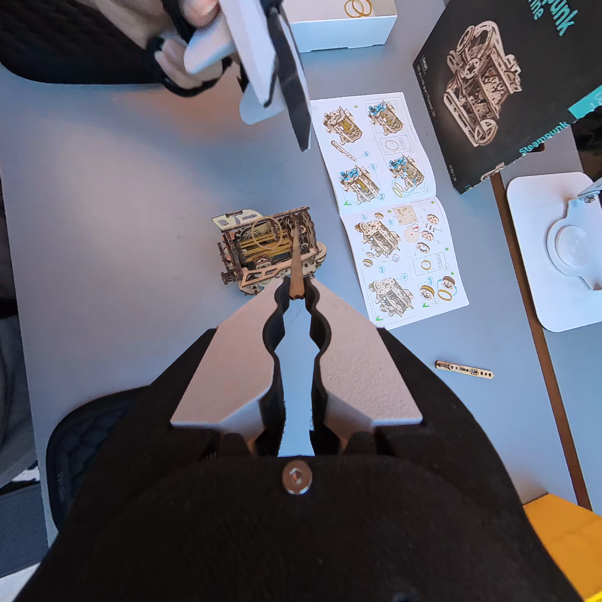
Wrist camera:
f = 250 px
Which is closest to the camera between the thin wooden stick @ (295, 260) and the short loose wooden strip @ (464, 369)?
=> The thin wooden stick.
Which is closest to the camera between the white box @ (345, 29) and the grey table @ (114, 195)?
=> The grey table.
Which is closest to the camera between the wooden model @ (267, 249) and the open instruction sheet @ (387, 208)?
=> The wooden model.
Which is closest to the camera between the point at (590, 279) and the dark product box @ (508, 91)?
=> The dark product box @ (508, 91).
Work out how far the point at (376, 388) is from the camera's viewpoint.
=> About 2.9 in.
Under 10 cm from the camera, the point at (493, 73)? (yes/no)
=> No.
